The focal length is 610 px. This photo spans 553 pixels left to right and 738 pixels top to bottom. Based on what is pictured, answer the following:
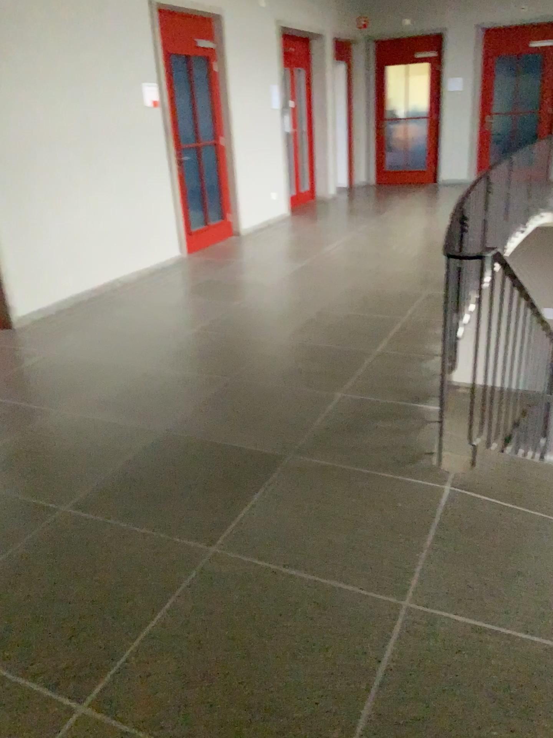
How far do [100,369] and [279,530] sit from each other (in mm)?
1954

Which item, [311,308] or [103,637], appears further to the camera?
[311,308]

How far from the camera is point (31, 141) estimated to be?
15.5ft

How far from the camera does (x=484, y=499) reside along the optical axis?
2348mm

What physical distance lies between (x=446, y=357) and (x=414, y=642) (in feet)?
5.78

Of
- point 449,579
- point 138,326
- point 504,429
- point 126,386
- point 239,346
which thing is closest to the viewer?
point 449,579

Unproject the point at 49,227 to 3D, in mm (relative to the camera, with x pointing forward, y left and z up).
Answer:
(4902, 1806, 1062)

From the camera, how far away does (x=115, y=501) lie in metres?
2.45

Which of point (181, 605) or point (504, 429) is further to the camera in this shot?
point (504, 429)

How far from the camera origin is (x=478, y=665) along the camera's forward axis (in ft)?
5.44

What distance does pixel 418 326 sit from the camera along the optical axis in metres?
4.22

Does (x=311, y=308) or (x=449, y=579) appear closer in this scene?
(x=449, y=579)

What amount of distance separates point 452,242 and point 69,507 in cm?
229

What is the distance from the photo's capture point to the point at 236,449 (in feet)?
9.11

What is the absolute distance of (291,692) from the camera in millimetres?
1612

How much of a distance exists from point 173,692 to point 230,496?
900 millimetres

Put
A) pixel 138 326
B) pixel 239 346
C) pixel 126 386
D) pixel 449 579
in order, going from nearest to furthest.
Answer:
pixel 449 579
pixel 126 386
pixel 239 346
pixel 138 326

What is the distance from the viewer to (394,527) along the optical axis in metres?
2.22

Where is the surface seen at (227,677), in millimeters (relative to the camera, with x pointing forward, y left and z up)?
(1663, 129, -856)

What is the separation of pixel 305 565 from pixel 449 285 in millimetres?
1751

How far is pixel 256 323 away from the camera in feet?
14.5

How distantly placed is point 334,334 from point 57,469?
207 cm

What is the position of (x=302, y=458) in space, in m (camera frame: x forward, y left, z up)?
(2.69, -0.12, -0.43)
